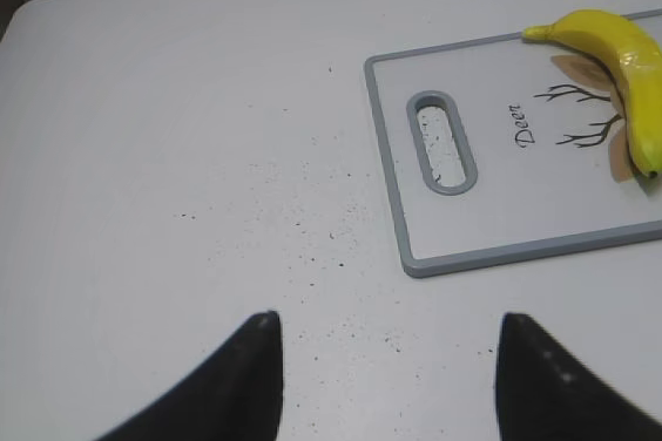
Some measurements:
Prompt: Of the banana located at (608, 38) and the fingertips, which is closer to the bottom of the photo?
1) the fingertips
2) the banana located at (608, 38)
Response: 1)

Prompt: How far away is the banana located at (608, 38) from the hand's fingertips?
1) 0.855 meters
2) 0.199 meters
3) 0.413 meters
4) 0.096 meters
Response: 3)

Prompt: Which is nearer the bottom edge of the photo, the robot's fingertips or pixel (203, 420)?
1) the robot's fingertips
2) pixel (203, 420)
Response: 2)

